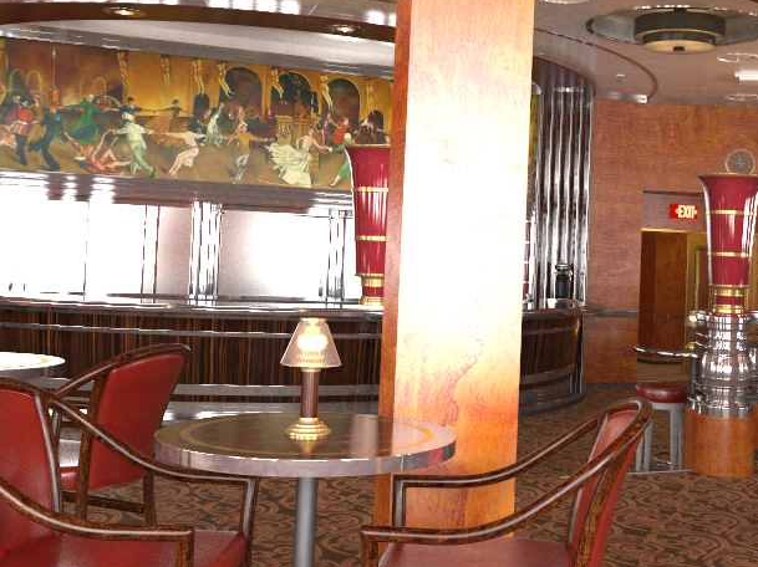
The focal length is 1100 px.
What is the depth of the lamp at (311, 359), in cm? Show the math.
Endpoints: (310, 317), (310, 440)
True size ≈ 26.8 cm
Size in pixels = 440 − 317 = 123 px
Distance = focal length × true size ÷ size in pixels = 1100 × 26.8 ÷ 123 = 239.7 cm
